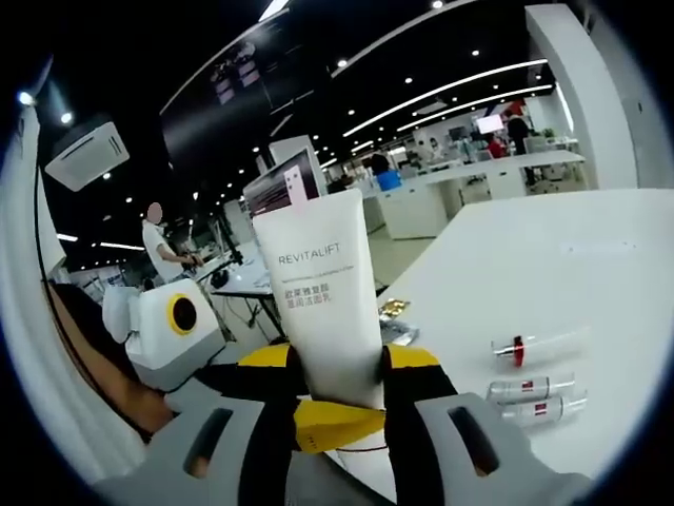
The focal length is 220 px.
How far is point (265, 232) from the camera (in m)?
0.097
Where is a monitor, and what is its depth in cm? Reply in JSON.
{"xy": [490, 123], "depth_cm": 329.8}
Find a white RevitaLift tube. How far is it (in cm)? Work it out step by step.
Location: (312, 239)
Endpoints: (282, 320), (375, 296)
Span in the image = sqrt((375 - 282)^2 + (320 - 296)^2) = 96 px
Physical span ≈ 4.6 cm
Depth = focal length * physical span / span in the image = 220 * 4.6 / 96 = 10.5 cm
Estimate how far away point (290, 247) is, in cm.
9.7
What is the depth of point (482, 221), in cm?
72.8
